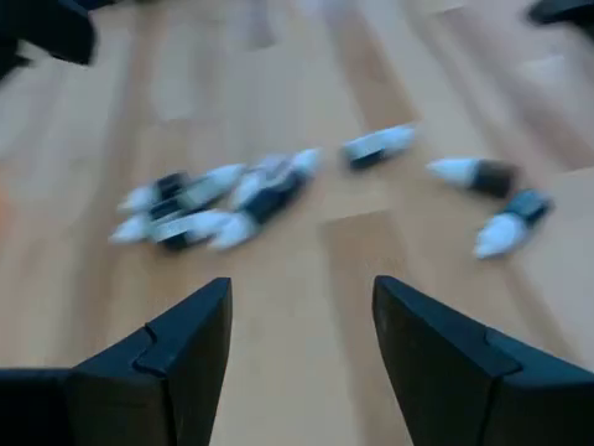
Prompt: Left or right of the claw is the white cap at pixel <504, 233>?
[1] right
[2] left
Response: [1]

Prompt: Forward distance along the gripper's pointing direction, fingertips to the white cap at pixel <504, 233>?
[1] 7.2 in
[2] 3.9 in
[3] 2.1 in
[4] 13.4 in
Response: [2]

